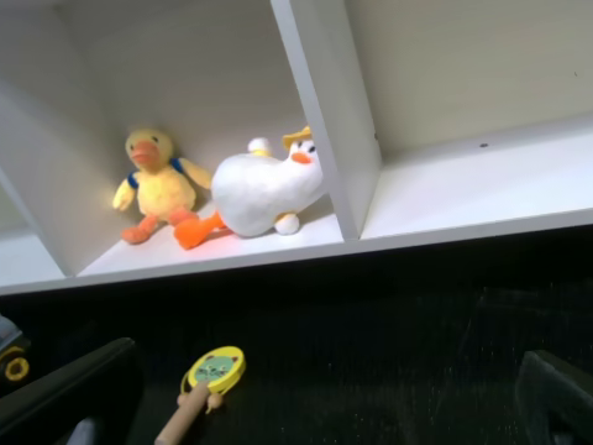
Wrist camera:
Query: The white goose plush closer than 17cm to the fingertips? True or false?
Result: False.
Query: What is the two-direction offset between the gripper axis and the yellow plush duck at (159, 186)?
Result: Left: 20.6cm, down: 10.4cm.
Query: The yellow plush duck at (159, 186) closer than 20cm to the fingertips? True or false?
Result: False.
